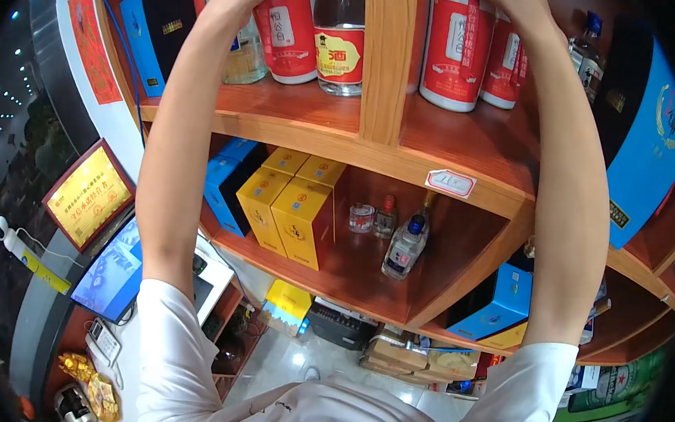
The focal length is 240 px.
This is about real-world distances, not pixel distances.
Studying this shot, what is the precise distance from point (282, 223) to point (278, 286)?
0.916 m

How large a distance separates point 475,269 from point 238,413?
0.332 meters

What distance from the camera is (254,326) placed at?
54.90 inches

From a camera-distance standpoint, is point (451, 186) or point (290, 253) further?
point (290, 253)

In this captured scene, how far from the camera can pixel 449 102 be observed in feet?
0.774

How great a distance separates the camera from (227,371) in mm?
1125

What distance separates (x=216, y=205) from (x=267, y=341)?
1306mm

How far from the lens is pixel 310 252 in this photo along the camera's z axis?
1.834ft

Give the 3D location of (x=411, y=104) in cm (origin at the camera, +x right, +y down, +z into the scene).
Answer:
(8.6, -12.3, 25.2)

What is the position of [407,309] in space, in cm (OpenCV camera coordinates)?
(18.3, 25.6, 57.7)

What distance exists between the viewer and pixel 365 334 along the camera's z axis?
1.012 m

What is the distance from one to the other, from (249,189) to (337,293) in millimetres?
348

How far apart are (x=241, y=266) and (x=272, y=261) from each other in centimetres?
39.2

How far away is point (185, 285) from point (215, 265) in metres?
0.760

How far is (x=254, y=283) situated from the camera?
3.743ft

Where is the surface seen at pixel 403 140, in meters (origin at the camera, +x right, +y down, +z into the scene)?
(0.058, -0.061, 0.198)

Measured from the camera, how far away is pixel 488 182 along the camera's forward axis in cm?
17.5

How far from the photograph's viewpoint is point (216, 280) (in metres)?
0.837

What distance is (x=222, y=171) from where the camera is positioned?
21.70 inches
